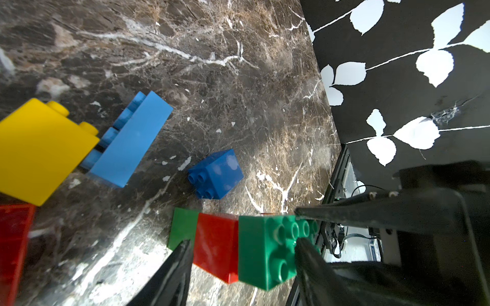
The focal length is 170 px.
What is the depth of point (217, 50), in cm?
22.8
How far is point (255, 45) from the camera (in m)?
0.298
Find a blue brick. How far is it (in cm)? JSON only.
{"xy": [217, 174], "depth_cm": 15.7}
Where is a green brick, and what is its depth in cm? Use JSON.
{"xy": [268, 235], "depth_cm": 9.0}
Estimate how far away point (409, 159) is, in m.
0.577
